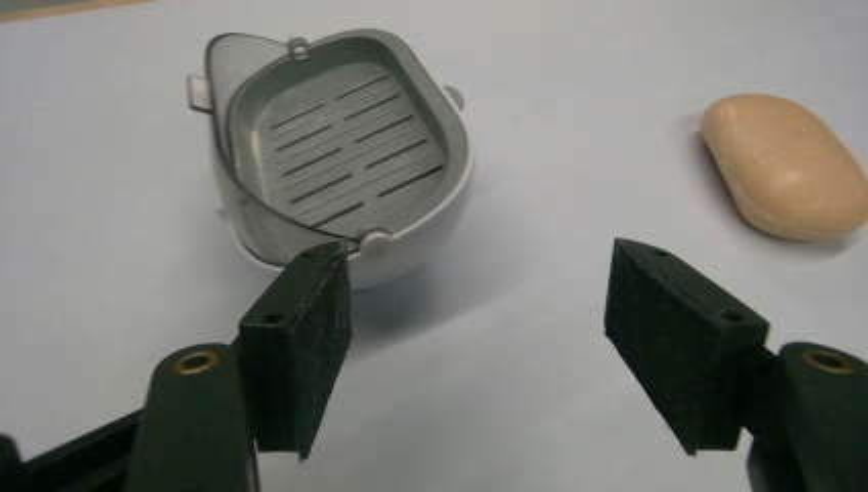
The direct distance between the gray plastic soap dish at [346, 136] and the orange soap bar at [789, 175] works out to 0.19 meters.
